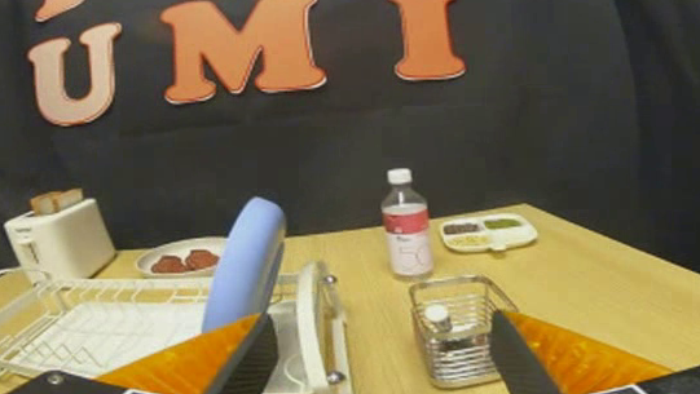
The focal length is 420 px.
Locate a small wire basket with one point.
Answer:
(459, 327)

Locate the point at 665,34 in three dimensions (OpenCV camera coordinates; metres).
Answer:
(0.712, -0.414, 0.692)

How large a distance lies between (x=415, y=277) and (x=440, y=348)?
0.779 feet

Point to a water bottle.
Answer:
(408, 225)

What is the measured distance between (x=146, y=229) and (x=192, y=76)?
399 millimetres

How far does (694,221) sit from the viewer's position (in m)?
0.751

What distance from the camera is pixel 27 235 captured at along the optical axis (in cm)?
57.4

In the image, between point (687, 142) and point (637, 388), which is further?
point (687, 142)

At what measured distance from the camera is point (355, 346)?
43.5 cm

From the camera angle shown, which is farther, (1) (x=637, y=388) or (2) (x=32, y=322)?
(2) (x=32, y=322)

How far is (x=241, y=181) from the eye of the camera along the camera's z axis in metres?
0.866

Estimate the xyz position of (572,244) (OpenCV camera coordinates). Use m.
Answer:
(0.354, 0.092, 0.608)

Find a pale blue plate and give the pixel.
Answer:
[247,260]

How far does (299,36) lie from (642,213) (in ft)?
3.196

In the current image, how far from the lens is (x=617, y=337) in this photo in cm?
34.6

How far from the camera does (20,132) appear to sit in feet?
2.668

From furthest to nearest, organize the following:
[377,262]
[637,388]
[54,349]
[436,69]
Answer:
[436,69] → [377,262] → [54,349] → [637,388]

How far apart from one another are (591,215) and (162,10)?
113.9 cm

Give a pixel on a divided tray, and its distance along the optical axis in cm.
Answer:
[488,231], 70.3 cm

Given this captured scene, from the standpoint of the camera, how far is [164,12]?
2.570 ft

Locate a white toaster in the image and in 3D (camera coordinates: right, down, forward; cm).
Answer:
(61, 235), at (-50.5, 8.5, 61.6)

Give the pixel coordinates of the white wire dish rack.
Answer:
(76, 326)

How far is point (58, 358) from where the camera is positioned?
0.399m
